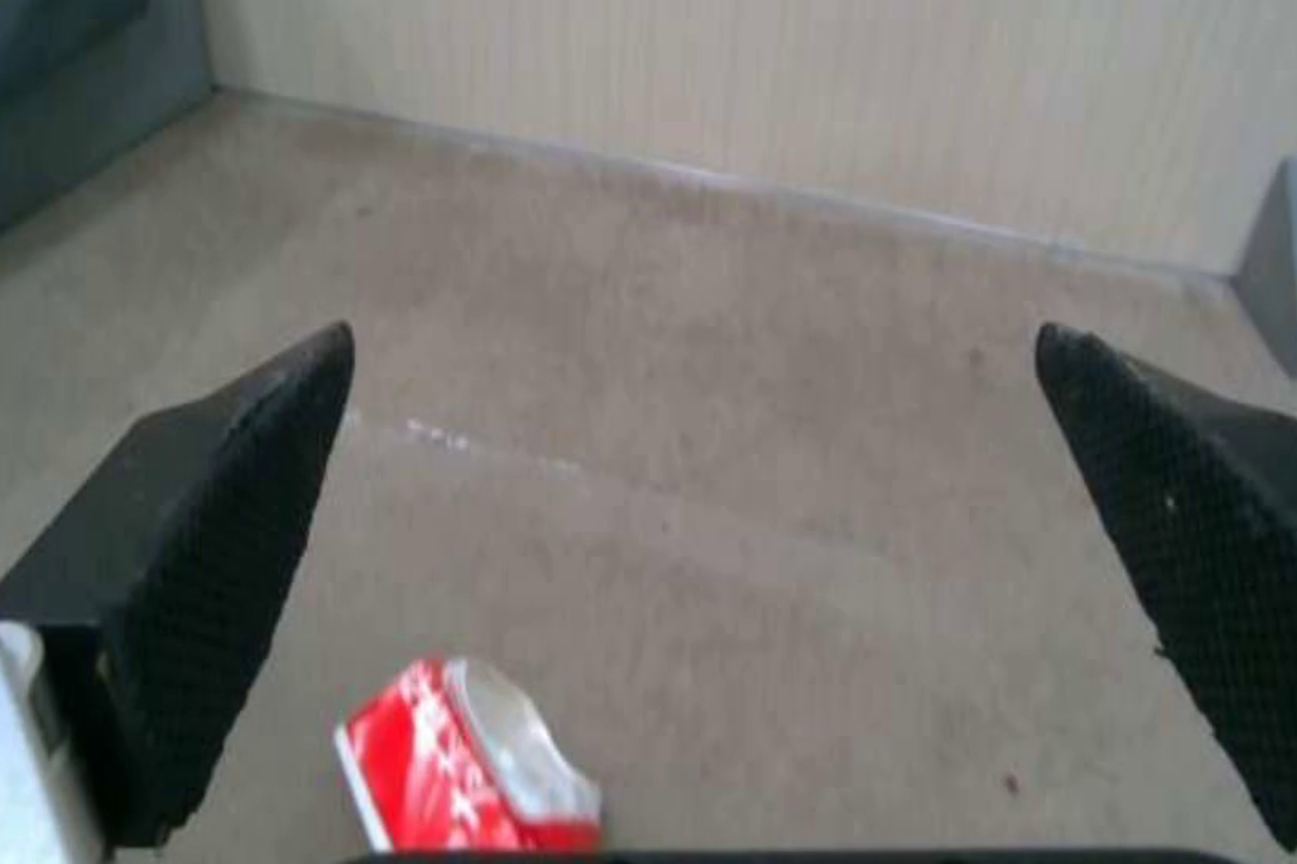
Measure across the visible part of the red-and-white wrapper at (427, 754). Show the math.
Real size ≈ 12.2 cm
Opposite edges: (338, 754), (560, 754)
Apparent size = 560 − 338 = 222 px
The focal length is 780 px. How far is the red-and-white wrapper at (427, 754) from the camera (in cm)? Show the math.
Distance from the camera = focal length × real size ÷ apparent size = 780 × 12.2 ÷ 222 = 42.9 cm
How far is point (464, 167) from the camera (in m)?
0.95
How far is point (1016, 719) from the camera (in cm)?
47.0
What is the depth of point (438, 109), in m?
1.02
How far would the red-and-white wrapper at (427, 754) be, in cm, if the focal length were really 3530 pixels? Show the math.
Distance from the camera = focal length × real size ÷ apparent size = 3530 × 12.2 ÷ 222 = 194.0 cm
